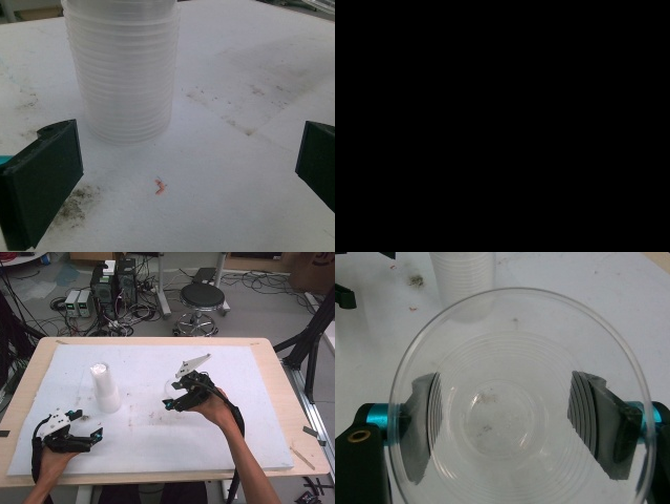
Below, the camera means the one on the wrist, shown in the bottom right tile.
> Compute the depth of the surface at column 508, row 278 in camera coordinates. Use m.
approximately 0.331 m
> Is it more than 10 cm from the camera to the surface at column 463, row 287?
yes
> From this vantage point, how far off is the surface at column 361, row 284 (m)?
approximately 0.311 m
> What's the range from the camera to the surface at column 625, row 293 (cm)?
approximately 32.9 cm
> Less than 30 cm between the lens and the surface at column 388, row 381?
yes
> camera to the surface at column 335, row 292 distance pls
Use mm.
approximately 201 mm
